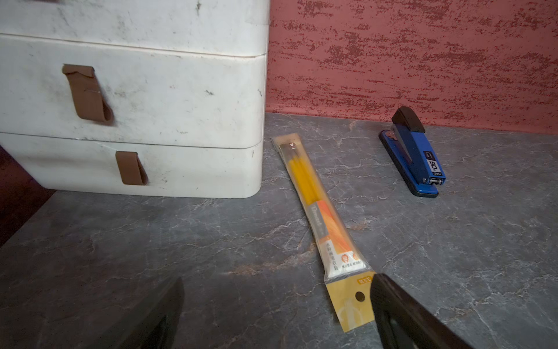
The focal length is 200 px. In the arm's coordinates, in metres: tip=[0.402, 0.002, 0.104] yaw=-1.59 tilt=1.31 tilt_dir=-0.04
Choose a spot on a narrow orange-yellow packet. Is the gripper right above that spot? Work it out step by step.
Narrow orange-yellow packet: pixel (349, 273)
Where the gripper would land: (265, 332)
Error right in the image ≈ 0.077 m
Error up in the image ≈ 0.042 m
Image right, in the arm's axes = (cos(yaw), sin(yaw)) = (cos(-1.59), sin(-1.59)) = (-0.019, -1.000)
Image up, in the arm's axes = (-sin(yaw), cos(yaw)) = (1.000, -0.019)
Move = error right × image right + error up × image up = 0.077 × (-0.019, -1.000) + 0.042 × (1.000, -0.019) = (0.041, -0.078) m
New position = tip + move = (0.402, 0.002) + (0.041, -0.078) = (0.443, -0.076) m
Length of the move = √(0.041² + (-0.078)²) = 0.088 m
Lined up (within 0.02 m)? 0.088 ≥ 0.02, so no
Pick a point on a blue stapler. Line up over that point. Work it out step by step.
Blue stapler: pixel (407, 146)
Where the gripper would land: (265, 332)
Error right in the image ≈ 0.212 m
Error up in the image ≈ 0.219 m
Image right, in the arm's axes = (cos(yaw), sin(yaw)) = (cos(-1.59), sin(-1.59)) = (-0.019, -1.000)
Image up, in the arm's axes = (-sin(yaw), cos(yaw)) = (1.000, -0.019)
Move = error right × image right + error up × image up = 0.212 × (-0.019, -1.000) + 0.219 × (1.000, -0.019) = (0.215, -0.216) m
New position = tip + move = (0.402, 0.002) + (0.215, -0.216) = (0.617, -0.214) m
Length of the move = √(0.215² + (-0.216)²) = 0.305 m
Lined up to begin with (within 0.02 m)? 0.305 ≥ 0.02, so no
